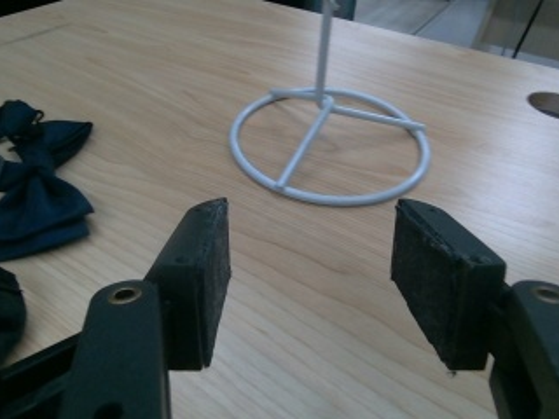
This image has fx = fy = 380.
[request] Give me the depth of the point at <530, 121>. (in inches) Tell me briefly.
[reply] The depth is 11.7 inches.
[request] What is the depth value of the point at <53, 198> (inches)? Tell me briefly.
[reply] Around 8.0 inches.
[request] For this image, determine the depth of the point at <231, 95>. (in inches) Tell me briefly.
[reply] 12.2 inches or so.
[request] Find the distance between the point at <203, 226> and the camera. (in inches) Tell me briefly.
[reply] Looks like 3.4 inches.
